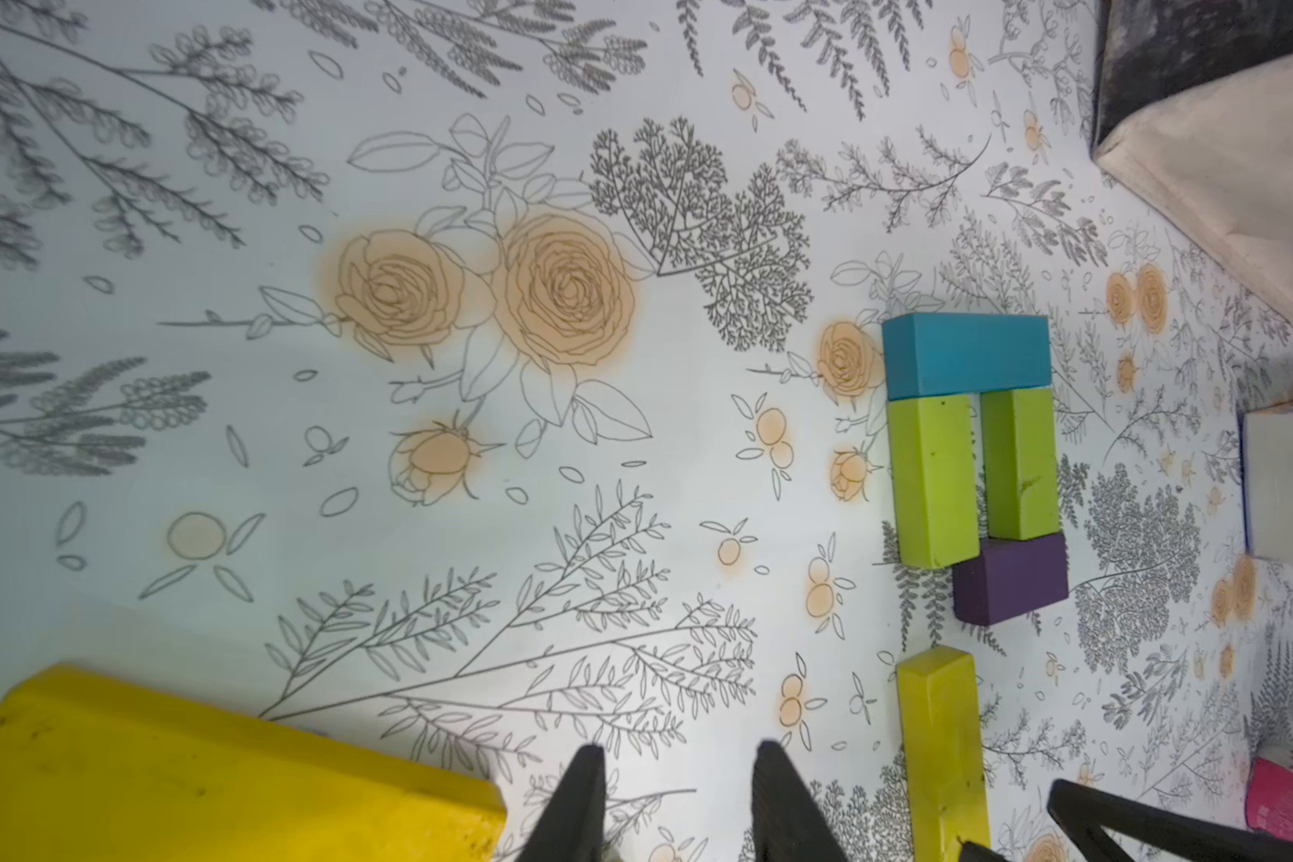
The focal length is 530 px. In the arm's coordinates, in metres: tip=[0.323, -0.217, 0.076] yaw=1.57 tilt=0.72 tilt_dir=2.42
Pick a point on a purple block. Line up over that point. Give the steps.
Purple block: at (1011, 580)
Going straight down, the gripper lands at: (566, 676)
Error right in the image ≈ 0.183 m
Error up in the image ≈ 0.013 m
Image right, in the arm's axes = (cos(yaw), sin(yaw)) = (cos(1.57), sin(1.57)) = (0.001, 1.000)
Image up, in the arm's axes = (-sin(yaw), cos(yaw)) = (-1.000, 0.001)
Move = error right × image right + error up × image up = 0.183 × (0.001, 1.000) + 0.013 × (-1.000, 0.001) = (-0.013, 0.183) m
Goal = tip + move = (0.323, -0.217) + (-0.013, 0.183) = (0.310, -0.034) m
Length of the move = √((-0.013)² + 0.183²) = 0.183 m
Lined up to begin with (within 0.02 m)? 0.183 ≥ 0.02, so no
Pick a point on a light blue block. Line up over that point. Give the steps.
Light blue block: at (948, 355)
Going straight down, the gripper lands at: (566, 676)
Error right in the image ≈ 0.143 m
Error up in the image ≈ 0.095 m
Image right, in the arm's axes = (cos(yaw), sin(yaw)) = (cos(1.57), sin(1.57)) = (0.001, 1.000)
Image up, in the arm's axes = (-sin(yaw), cos(yaw)) = (-1.000, 0.001)
Move = error right × image right + error up × image up = 0.143 × (0.001, 1.000) + 0.095 × (-1.000, 0.001) = (-0.095, 0.143) m
Goal = tip + move = (0.323, -0.217) + (-0.095, 0.143) = (0.228, -0.074) m
Length of the move = √((-0.095)² + 0.143²) = 0.172 m
Lined up to begin with (within 0.02 m)? 0.172 ≥ 0.02, so no
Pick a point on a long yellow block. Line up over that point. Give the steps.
Long yellow block: at (938, 675)
Going straight down, the gripper lands at: (566, 676)
Error right in the image ≈ 0.139 m
Error up in the image ≈ -0.017 m
Image right, in the arm's axes = (cos(yaw), sin(yaw)) = (cos(1.57), sin(1.57)) = (0.001, 1.000)
Image up, in the arm's axes = (-sin(yaw), cos(yaw)) = (-1.000, 0.001)
Move = error right × image right + error up × image up = 0.139 × (0.001, 1.000) + (-0.017) × (-1.000, 0.001) = (0.017, 0.139) m
Goal = tip + move = (0.323, -0.217) + (0.017, 0.139) = (0.340, -0.078) m
Length of the move = √(0.017² + 0.139²) = 0.140 m
Lined up to begin with (within 0.02 m)? 0.140 ≥ 0.02, so no
